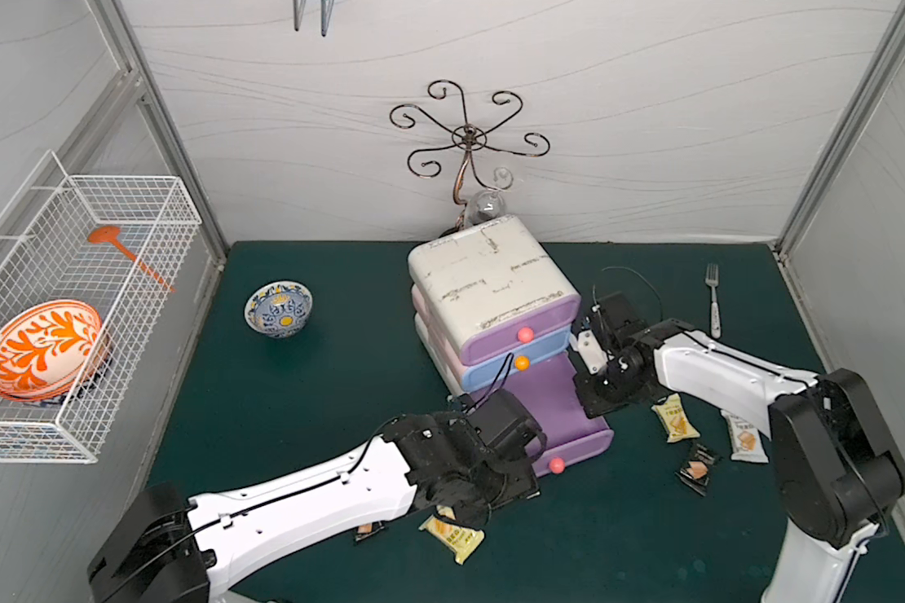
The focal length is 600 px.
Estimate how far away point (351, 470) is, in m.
0.508
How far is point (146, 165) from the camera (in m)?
0.995
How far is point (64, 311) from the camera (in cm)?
64.9
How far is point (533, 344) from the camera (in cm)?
89.0
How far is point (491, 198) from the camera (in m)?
0.953
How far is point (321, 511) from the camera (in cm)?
48.6
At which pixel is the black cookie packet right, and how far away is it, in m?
(695, 473), 0.909 m
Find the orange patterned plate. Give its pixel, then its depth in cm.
(50, 349), 65.2 cm
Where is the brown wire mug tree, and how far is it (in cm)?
(474, 143), 94.3 cm
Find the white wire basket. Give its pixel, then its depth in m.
(59, 303), 0.640 m
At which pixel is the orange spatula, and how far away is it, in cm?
(107, 233), 79.4 cm
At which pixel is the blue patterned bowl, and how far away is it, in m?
(277, 309), 1.103 m
